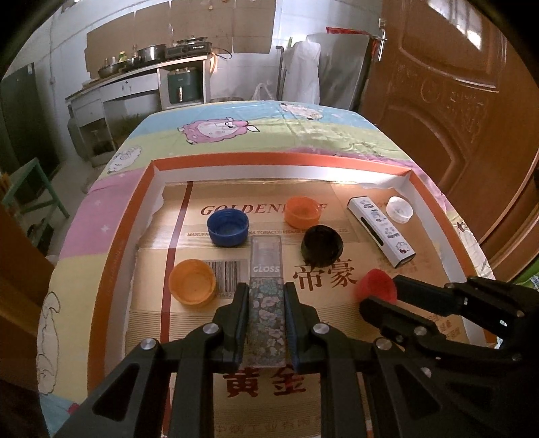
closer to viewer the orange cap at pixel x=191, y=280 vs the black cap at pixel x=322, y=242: the orange cap
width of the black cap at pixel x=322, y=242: 30 mm
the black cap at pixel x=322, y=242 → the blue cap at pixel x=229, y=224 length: 69 mm
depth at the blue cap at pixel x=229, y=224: 151 mm
